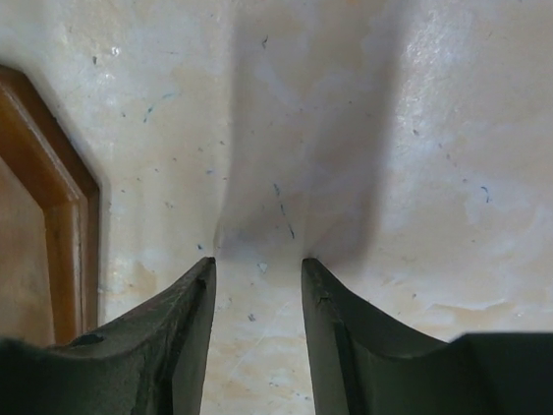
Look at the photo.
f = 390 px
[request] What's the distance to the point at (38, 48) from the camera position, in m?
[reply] Approximately 0.117 m.
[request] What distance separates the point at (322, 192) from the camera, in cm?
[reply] That's 13.1 cm.
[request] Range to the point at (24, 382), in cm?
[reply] I'd say 3.6 cm.
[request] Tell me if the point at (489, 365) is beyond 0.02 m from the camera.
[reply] Yes
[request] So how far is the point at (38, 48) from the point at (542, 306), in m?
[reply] They're about 0.197 m apart.
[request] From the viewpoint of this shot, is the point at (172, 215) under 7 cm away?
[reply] No
